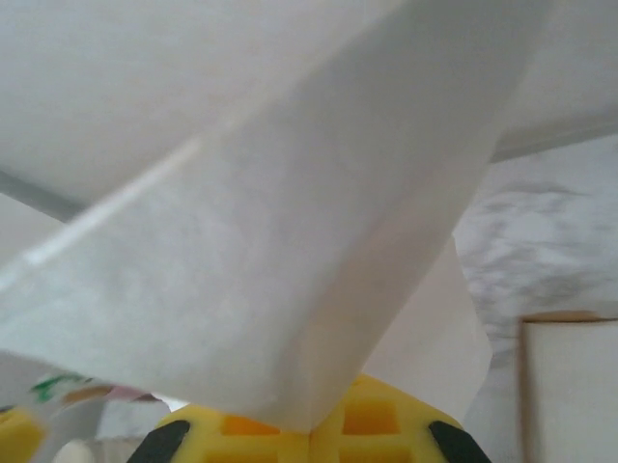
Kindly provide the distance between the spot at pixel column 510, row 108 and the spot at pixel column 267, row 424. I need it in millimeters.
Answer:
492 millimeters
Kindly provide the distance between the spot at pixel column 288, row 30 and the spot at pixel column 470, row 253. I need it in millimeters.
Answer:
339 millimeters
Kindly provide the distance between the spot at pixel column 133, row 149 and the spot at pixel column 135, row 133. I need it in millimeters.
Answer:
53 millimeters
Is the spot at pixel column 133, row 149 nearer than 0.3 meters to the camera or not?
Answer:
no
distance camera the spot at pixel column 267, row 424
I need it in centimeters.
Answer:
6.9 centimeters
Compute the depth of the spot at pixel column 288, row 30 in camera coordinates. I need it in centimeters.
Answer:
37.8 centimeters
